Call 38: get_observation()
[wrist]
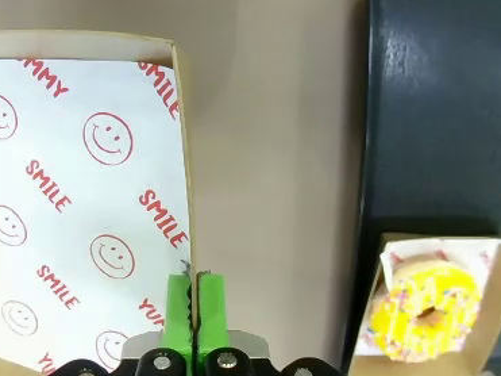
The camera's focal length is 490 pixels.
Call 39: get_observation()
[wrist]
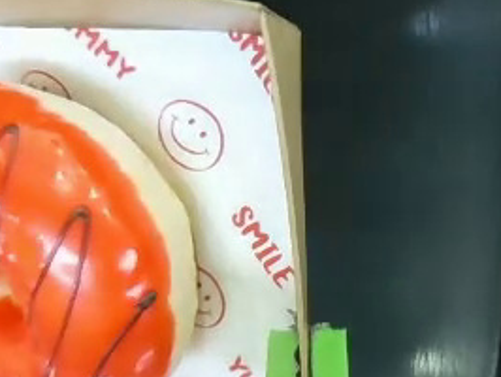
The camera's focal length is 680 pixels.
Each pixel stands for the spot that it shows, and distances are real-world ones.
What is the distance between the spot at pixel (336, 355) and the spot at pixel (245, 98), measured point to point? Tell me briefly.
About 5.5 centimeters, straight-line.
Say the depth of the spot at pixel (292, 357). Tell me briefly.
13.1 centimeters.
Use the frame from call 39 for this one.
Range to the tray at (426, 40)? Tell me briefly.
About 30.4 centimeters.
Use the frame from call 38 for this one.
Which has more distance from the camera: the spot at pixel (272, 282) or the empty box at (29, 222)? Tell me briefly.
The spot at pixel (272, 282) is the more distant one.
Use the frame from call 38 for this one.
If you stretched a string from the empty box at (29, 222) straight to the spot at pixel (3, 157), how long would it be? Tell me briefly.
The distance is about 2.5 centimeters.
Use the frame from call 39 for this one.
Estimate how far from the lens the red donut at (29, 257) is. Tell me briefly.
That's 13.7 centimeters.
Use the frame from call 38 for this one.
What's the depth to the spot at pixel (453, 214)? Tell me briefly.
It's roughly 36.8 centimeters from the lens.
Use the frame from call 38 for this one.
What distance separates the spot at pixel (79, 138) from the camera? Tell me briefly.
It's 14.6 centimeters away.
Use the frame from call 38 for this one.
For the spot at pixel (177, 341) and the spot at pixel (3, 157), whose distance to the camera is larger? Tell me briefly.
The spot at pixel (3, 157) is further.
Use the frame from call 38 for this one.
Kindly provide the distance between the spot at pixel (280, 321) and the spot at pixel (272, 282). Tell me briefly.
roughly 4.2 centimeters
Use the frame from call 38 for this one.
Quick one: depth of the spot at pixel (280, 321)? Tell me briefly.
Maybe 40.5 centimeters.
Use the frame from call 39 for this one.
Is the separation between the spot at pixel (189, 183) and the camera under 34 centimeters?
yep
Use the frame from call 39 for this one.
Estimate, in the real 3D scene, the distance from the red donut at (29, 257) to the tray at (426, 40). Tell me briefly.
The distance is about 22.6 centimeters.
